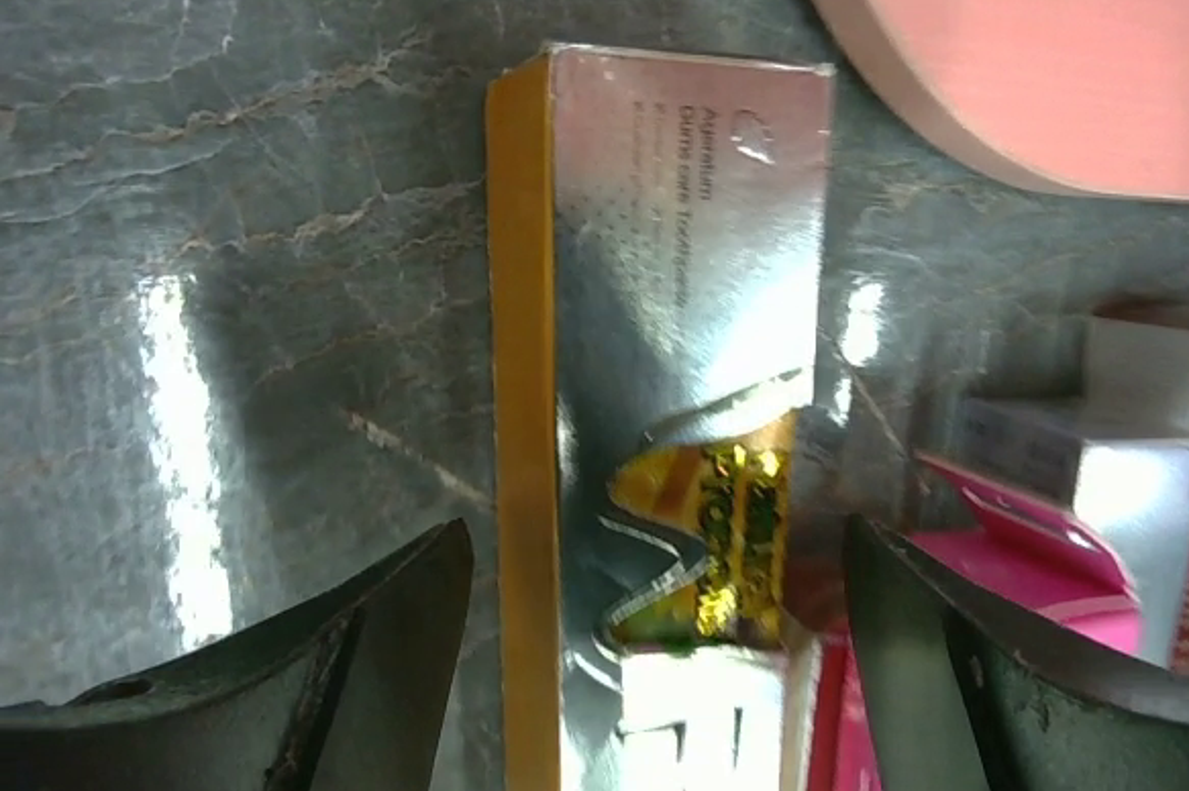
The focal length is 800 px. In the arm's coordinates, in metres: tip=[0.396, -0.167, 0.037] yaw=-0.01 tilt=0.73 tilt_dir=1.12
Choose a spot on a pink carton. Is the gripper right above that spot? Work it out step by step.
Pink carton: at (1030, 551)
Spot straight below the gripper: (655, 541)
Gap right in the image ≈ 0.063 m
Gap up in the image ≈ 0.000 m
Image right, in the arm's axes = (cos(yaw), sin(yaw)) = (cos(-0.01), sin(-0.01)) = (1.000, -0.010)
Image up, in the arm's axes = (-sin(yaw), cos(yaw)) = (0.010, 1.000)
Move = gap right · image right + gap up · image up = 0.063 · (1.000, -0.010) + 0.000 · (0.010, 1.000) = (0.063, -0.001) m
Target = tip + move = (0.396, -0.167) + (0.063, -0.001) = (0.459, -0.168) m
Distance to move = √(0.063² + (-0.001)²) = 0.063 m
Lined up (within 0.02 m)? 0.063 ≥ 0.02, so no
